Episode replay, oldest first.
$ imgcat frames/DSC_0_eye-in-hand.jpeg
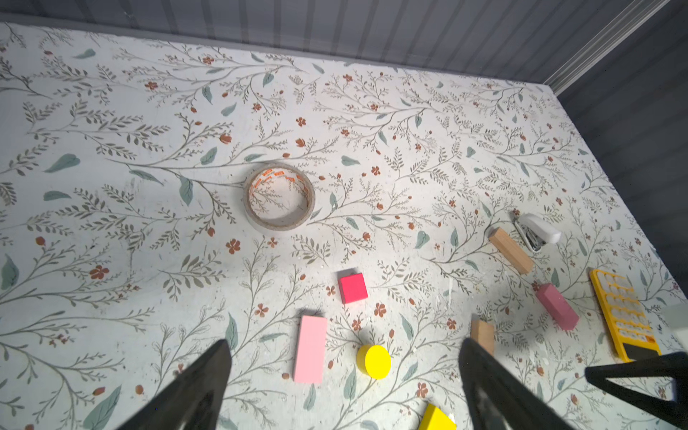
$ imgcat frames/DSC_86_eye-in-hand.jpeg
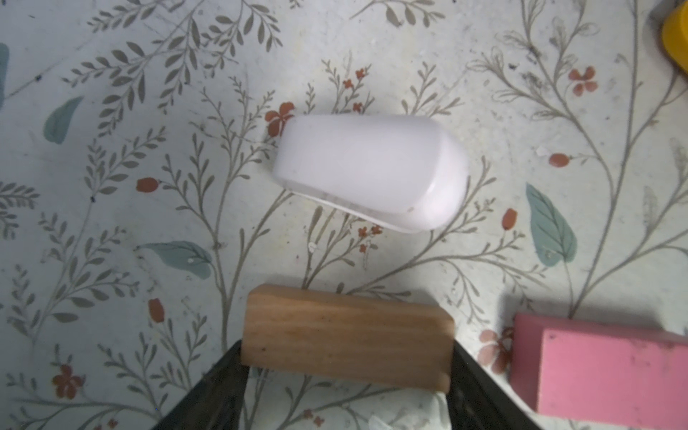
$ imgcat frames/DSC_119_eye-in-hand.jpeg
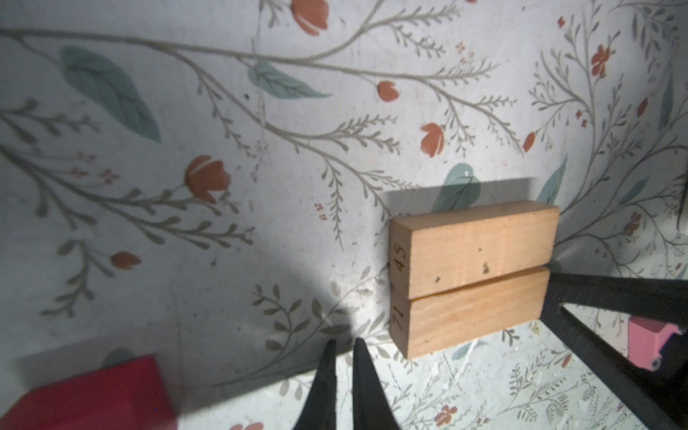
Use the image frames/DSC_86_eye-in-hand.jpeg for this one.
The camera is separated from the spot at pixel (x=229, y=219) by 10 cm.
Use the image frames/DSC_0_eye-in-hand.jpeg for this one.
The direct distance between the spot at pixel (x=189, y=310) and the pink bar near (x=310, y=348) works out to 13 cm.
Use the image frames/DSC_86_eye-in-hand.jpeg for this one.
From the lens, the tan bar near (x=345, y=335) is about 9 cm away.
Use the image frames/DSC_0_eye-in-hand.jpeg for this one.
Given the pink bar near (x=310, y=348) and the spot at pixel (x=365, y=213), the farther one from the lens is the spot at pixel (x=365, y=213).
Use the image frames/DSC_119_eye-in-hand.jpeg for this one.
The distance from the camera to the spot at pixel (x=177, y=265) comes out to 7 cm.
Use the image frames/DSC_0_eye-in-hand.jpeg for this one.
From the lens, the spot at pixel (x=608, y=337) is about 39 cm away.
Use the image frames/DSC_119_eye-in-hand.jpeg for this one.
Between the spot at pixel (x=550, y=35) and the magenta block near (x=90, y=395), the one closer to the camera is the magenta block near (x=90, y=395).
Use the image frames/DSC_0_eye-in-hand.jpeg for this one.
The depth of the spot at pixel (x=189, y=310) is 26 cm.
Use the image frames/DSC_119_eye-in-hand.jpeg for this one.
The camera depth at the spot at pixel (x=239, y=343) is 8 cm.
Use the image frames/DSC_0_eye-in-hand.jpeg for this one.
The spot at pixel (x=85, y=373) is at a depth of 22 cm.
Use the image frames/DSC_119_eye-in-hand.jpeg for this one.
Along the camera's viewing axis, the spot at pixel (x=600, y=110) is 12 cm out.
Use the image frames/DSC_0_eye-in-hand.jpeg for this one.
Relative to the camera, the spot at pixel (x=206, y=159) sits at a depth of 33 cm.
